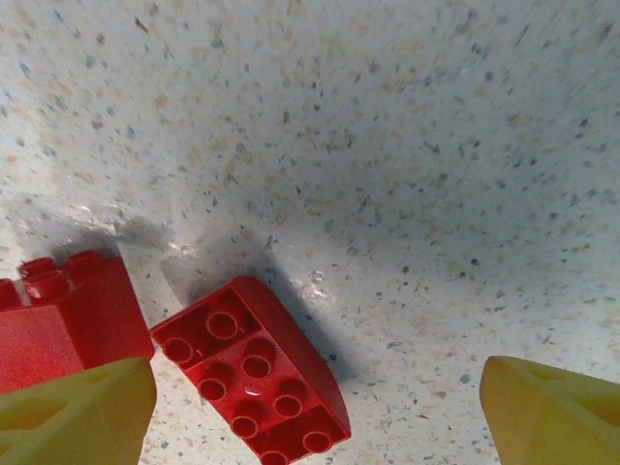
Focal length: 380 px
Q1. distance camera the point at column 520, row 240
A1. 113 mm

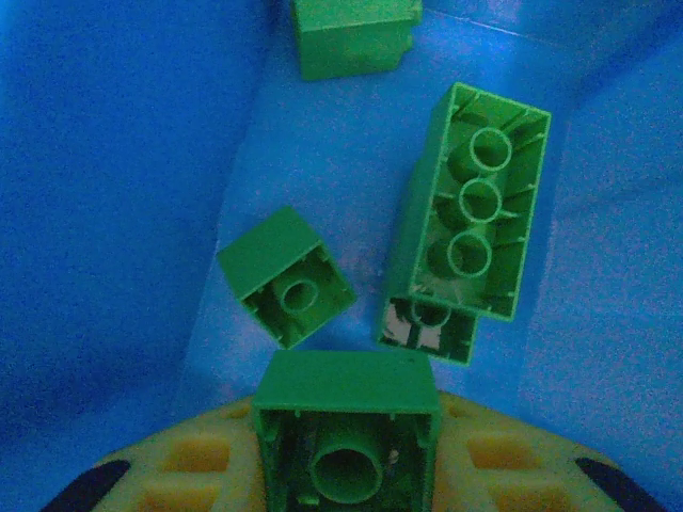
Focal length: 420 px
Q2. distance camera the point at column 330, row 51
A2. 147 mm

